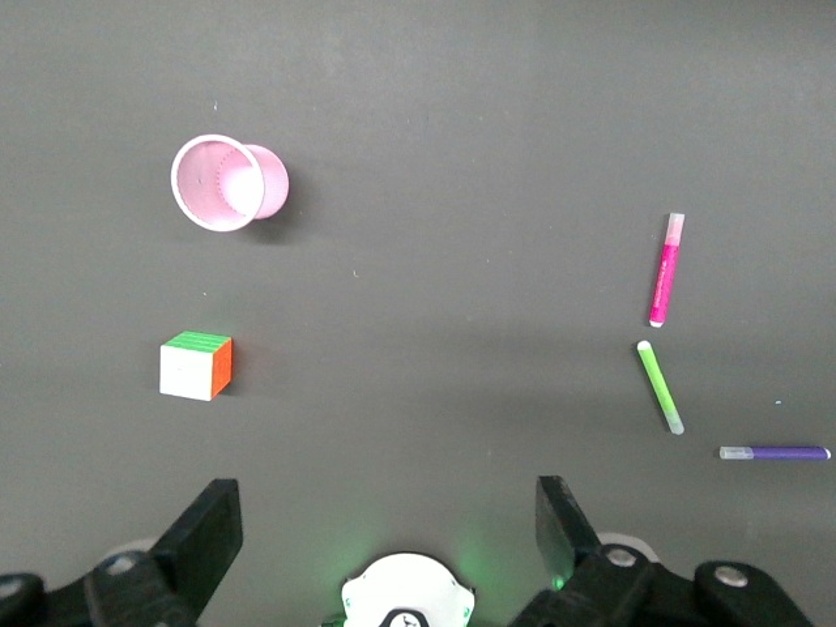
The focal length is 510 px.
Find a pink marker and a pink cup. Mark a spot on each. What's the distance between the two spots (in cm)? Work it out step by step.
Pink marker: at (677, 218), depth ~ 56.6 cm
Pink cup: at (230, 183), depth ~ 56.9 cm
Offset across the image ~ 50.5 cm
Depth offset = 56.9 - 56.6 = 0.3 cm
Distance = sqrt(offset across the image**2 + depth offset**2) = sqrt(50.5**2 + 0.3**2) = 50.5 cm
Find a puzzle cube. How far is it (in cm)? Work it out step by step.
Pixel: (196, 359)
Opposite edges: (193, 398), (198, 331)
Size in pixels = sqrt((198 - 193)**2 + (398 - 331)**2) = 67 px
Physical size ~ 8.3 cm
Depth = focal length * physical size / size in pixels = 510 * 8.3 / 67 = 63.2 cm
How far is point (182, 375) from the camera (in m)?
0.583
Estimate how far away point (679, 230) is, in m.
0.569
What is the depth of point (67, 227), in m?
0.601
